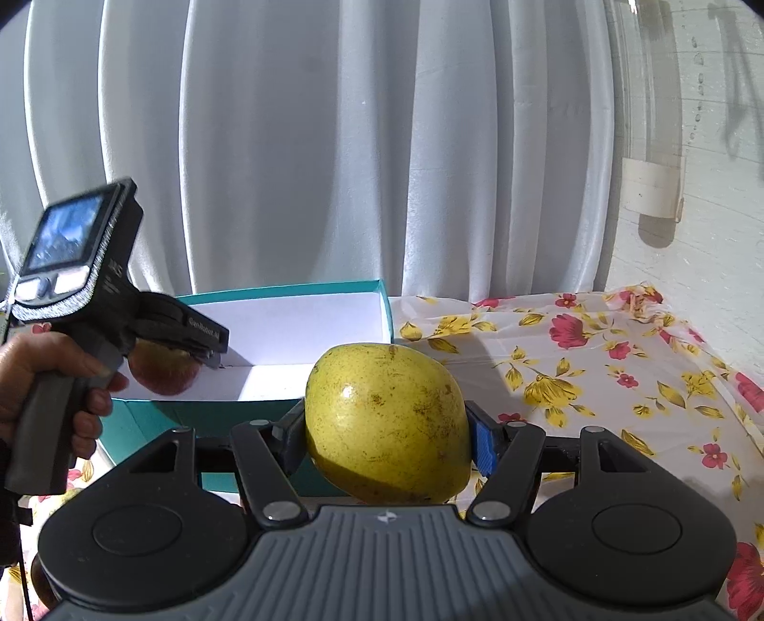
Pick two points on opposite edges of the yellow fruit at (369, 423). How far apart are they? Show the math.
Actual size ~ 5.2 cm
Edges: (306, 423), (467, 423)
Size in the image = 467 - 306 = 161 px
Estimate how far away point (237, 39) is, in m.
0.345
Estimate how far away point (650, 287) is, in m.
0.467
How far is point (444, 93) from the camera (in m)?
0.434
